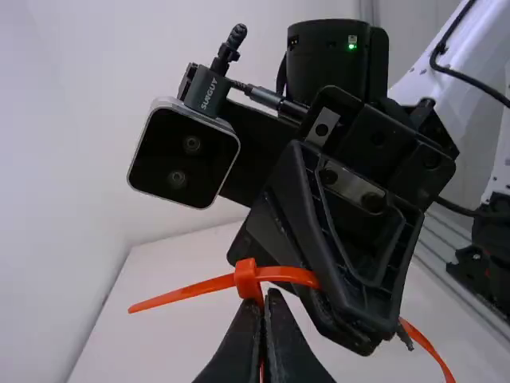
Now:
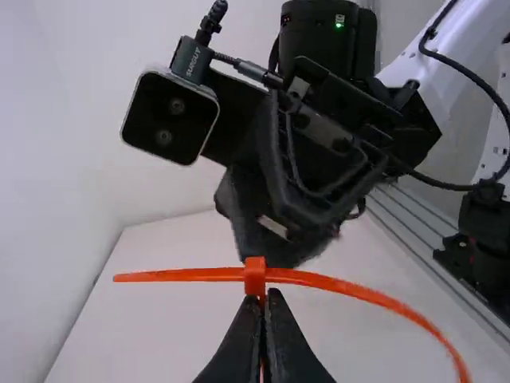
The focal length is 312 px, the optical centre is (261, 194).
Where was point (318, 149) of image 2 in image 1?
moved
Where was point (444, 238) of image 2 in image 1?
[457, 251]
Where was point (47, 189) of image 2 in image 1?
[57, 210]
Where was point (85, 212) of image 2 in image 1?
[95, 232]
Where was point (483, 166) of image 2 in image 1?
[495, 178]
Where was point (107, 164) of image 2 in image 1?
[116, 183]
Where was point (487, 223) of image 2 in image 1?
[502, 238]
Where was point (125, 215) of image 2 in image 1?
[134, 232]
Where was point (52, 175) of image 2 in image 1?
[63, 196]
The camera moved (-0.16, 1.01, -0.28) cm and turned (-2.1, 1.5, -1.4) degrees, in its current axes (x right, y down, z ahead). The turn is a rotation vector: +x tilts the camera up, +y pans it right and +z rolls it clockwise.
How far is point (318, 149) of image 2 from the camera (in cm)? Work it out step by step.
Match in image 1: it moved, so can't triangulate
Estimated depth ~ 14.6 cm
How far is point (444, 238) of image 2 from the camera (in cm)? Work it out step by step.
Match in image 1: (457, 251)
Lens distortion: small
Without the rotation = (457, 251) rotated by (2.1, -1.5, 1.4) degrees = (443, 243)
Parallax in y = 243 - 238 = 5 px, too small to triangulate
Estimated depth ~ 58.3 cm
